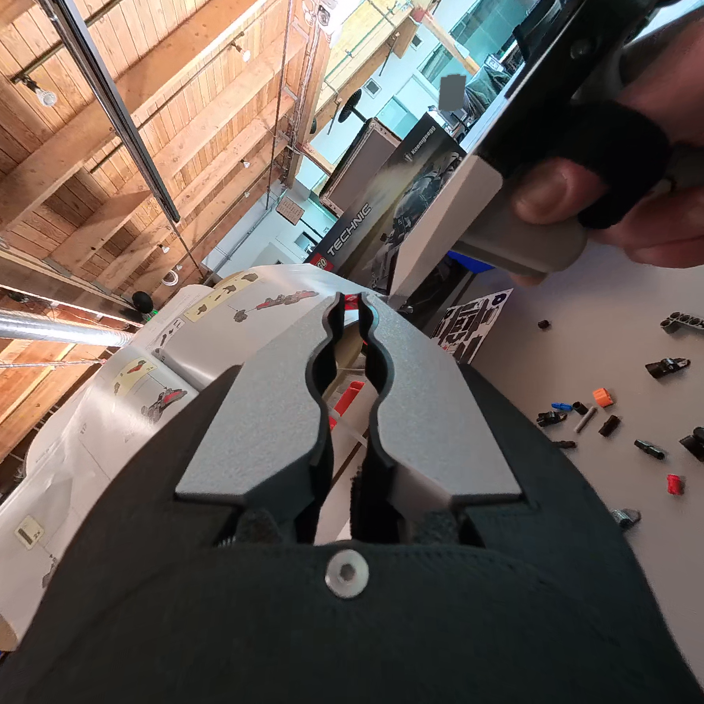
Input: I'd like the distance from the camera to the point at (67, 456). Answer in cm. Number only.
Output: 34.4
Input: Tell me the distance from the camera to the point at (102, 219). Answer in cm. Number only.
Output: 402.8
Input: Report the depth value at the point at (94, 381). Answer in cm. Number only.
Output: 36.0
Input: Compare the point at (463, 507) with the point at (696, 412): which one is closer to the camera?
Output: point at (463, 507)
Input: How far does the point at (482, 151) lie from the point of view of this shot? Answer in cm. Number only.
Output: 11.4
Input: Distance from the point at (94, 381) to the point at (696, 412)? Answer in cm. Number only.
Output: 49.6
